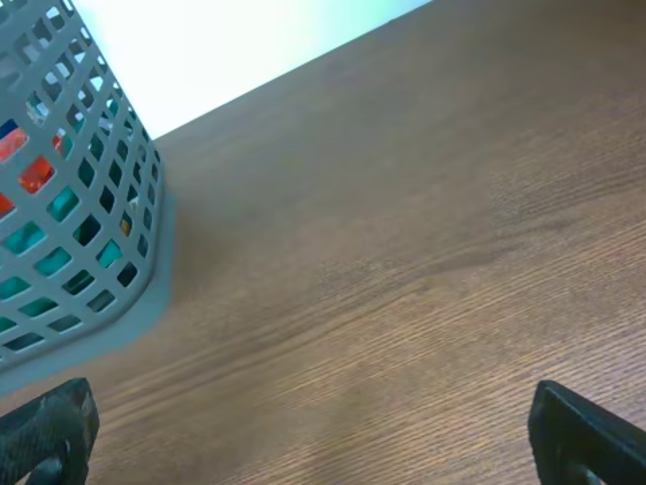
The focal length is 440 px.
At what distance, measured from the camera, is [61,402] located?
0.268 ft

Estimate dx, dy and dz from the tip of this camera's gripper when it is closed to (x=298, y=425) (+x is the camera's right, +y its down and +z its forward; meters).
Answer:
(-0.012, 0.067, 0.147)

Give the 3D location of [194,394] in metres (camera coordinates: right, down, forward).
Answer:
(-0.083, 0.098, 0.280)

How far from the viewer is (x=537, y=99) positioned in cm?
36.4

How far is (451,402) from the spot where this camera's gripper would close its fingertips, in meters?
0.152

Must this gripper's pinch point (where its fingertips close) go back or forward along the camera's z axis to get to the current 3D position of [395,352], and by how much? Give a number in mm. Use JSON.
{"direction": "forward", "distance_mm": 158}

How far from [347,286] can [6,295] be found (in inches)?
8.68

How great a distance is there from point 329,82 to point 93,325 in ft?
1.223

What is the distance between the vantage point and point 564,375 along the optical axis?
0.214m

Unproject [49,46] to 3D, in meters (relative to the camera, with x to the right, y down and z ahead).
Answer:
(-0.180, -0.129, 0.280)

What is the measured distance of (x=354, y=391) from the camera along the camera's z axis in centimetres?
24.5

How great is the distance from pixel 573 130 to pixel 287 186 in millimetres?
235

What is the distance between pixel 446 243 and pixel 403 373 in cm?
9.7

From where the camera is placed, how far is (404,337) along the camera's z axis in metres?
0.257

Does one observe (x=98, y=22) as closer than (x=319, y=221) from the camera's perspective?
No

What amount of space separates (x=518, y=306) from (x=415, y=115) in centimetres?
22.7

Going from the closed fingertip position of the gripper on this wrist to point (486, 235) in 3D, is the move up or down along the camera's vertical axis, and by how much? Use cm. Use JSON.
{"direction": "up", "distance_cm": 3.9}

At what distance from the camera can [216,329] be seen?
31.3 cm

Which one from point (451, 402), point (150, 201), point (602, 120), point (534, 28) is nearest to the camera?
point (451, 402)

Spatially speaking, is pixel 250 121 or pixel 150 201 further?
pixel 250 121

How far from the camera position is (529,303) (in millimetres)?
245

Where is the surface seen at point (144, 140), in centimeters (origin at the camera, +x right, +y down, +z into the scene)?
(-17.0, -9.7, 41.0)

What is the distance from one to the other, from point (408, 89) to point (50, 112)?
0.323m

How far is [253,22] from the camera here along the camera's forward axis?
537mm

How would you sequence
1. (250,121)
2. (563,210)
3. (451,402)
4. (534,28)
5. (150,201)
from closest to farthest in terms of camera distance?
(451,402) < (563,210) < (150,201) < (534,28) < (250,121)

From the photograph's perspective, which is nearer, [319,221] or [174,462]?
[174,462]

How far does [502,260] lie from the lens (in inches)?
10.62
